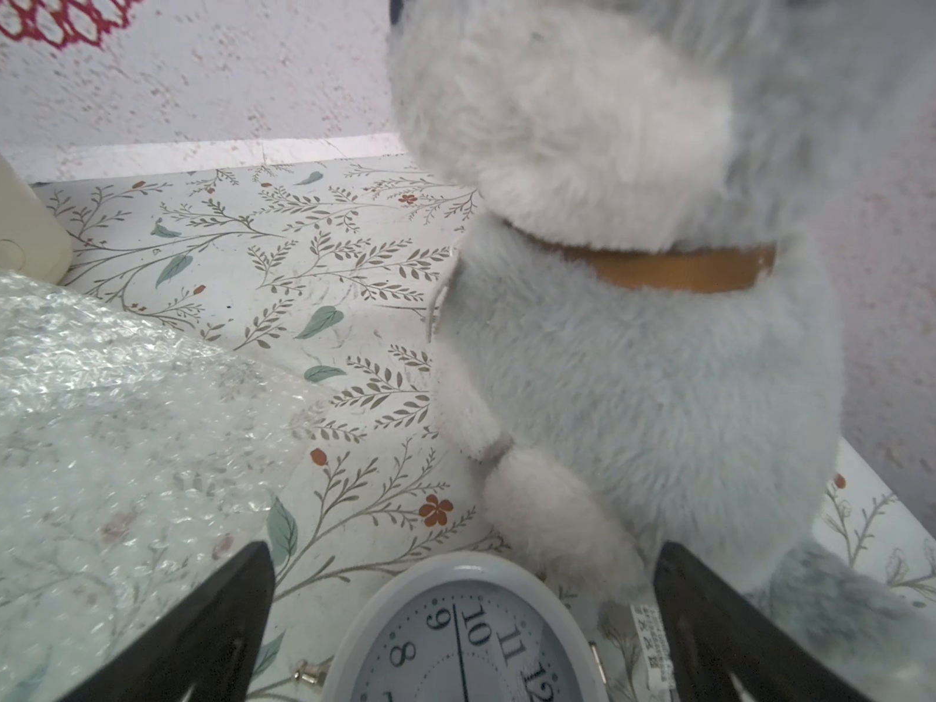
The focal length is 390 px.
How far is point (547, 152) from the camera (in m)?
0.075
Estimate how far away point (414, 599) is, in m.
0.124
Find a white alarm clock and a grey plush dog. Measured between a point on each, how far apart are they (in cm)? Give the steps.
White alarm clock: pixel (464, 632), depth ≈ 12.4 cm
Grey plush dog: pixel (654, 130), depth ≈ 6.4 cm
Difference across the image ≈ 12.2 cm
Depth difference = 12.4 − 6.4 = 6.0 cm
Total distance = √(difference across the image² + depth difference²) = √(12.2² + 6.0²) = 13.6 cm
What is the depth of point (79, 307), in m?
0.197
